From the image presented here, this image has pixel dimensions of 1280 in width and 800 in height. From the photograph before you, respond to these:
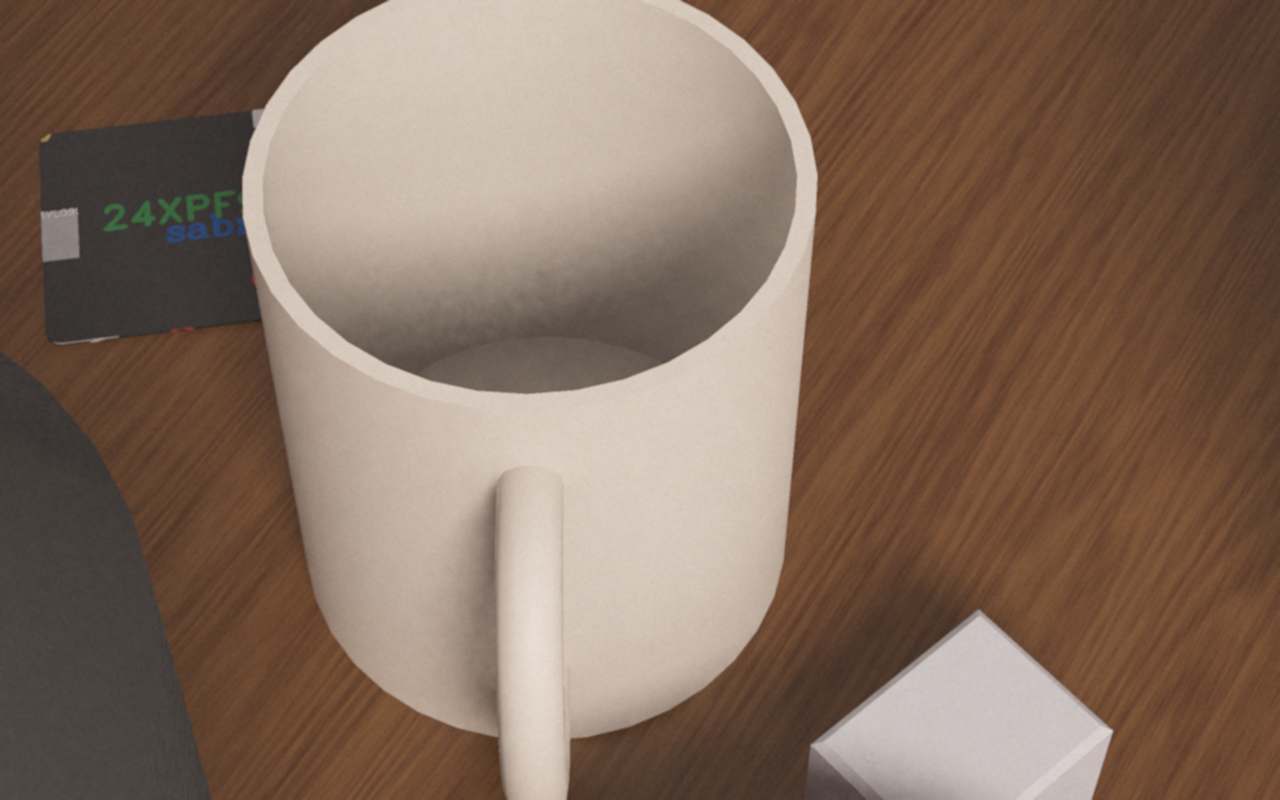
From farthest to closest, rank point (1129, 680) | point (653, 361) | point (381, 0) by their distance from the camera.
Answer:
1. point (381, 0)
2. point (653, 361)
3. point (1129, 680)

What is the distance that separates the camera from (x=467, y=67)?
0.443 m

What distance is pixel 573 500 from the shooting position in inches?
15.75

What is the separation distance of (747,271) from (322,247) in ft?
0.239

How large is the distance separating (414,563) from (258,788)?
0.198ft

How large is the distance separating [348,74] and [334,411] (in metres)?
0.061

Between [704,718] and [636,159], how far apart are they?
0.098 metres

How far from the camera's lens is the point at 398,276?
0.476 metres

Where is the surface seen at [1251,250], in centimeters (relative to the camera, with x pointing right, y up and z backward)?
(12.1, 3.0, -52.5)

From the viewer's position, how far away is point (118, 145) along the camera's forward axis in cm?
53.8

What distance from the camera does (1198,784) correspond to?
1.498 feet

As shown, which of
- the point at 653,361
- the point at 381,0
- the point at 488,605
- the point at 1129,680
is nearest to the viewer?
the point at 488,605

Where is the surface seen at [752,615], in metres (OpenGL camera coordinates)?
(0.020, -0.038, -0.466)

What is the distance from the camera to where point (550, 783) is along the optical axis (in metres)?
0.397

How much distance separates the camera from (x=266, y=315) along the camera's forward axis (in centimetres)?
40.6

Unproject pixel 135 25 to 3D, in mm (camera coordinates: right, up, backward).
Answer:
(-106, 79, -559)

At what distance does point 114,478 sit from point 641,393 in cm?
14.8

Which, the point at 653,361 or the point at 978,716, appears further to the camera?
the point at 653,361

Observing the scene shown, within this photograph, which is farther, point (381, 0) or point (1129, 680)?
point (381, 0)

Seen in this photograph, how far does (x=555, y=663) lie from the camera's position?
15.07 inches

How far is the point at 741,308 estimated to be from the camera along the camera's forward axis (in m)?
0.467

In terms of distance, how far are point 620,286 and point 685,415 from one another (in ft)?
0.330
